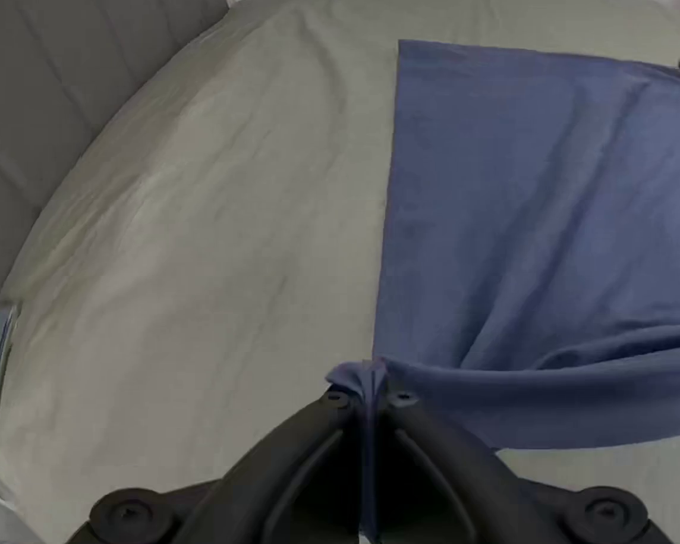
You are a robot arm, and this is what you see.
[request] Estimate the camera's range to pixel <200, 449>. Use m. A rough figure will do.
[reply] 0.17m
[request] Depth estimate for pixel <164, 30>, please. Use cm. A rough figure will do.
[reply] 52cm
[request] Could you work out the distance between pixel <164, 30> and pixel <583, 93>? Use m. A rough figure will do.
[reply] 0.75m
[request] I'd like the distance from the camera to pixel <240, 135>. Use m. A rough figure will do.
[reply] 0.32m
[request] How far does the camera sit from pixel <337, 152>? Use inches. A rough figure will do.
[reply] 11in
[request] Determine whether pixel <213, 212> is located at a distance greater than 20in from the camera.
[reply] no
